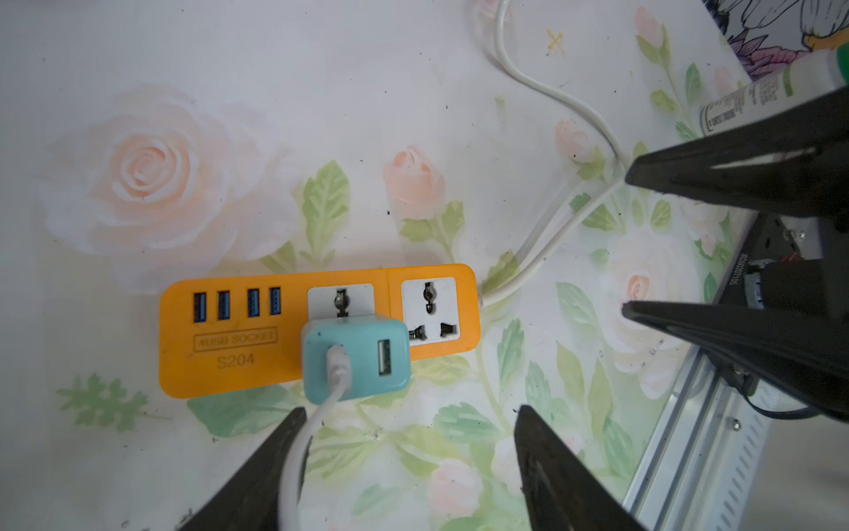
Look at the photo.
To push the teal charger near <372, 338> away from the orange power strip near <237, 352>, which side of the teal charger near <372, 338> does my hand go on, right or left, from the camera's view?
(A) right
(B) left
(B)

In 'from the camera, the orange power strip near <237, 352> is on the ___ of the teal charger near <372, 338>', which option is incorrect, right or left?
(A) left
(B) right
(B)

